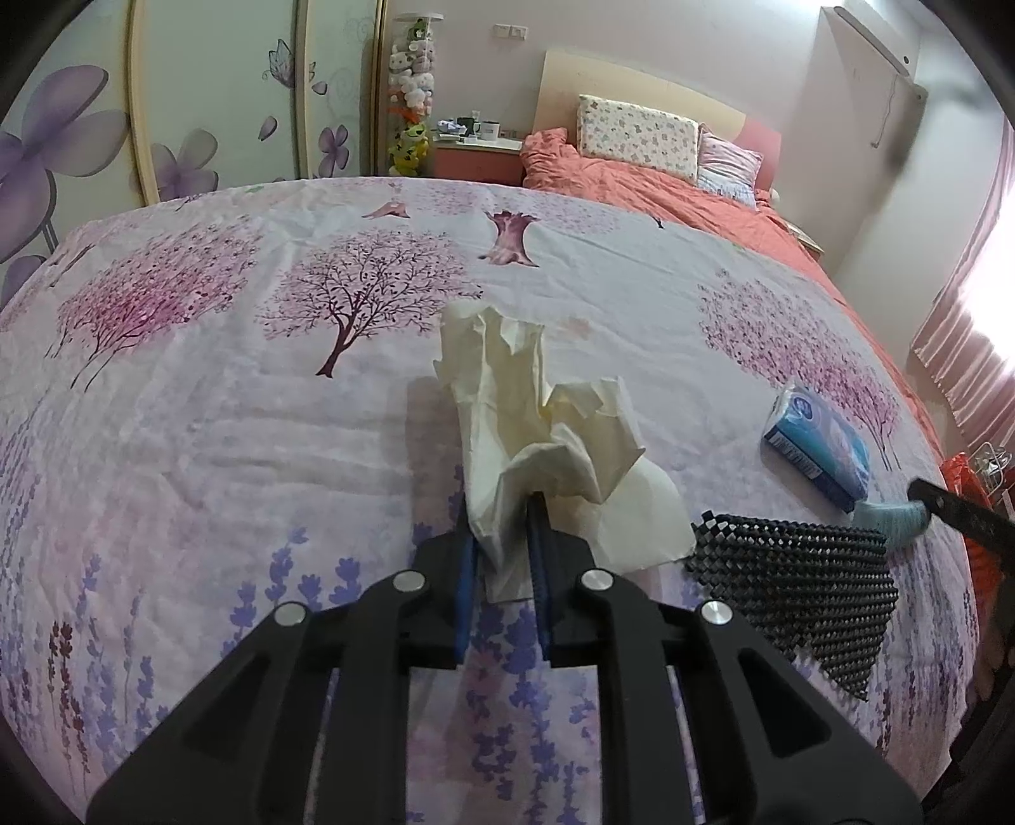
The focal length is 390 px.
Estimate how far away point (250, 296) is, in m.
0.188
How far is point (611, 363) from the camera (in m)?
0.189
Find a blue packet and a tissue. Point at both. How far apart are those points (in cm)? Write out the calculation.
Blue packet: pixel (805, 428), depth ≈ 15.4 cm
Tissue: pixel (569, 442), depth ≈ 11.0 cm
Gap in the image plane ≈ 13.3 cm
Depth gap = 15.4 - 11.0 = 4.4 cm
Distance = sqrt(gap in the image plane^2 + depth gap^2) = sqrt(13.3^2 + 4.4^2) = 14.0 cm
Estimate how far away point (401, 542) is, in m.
0.119
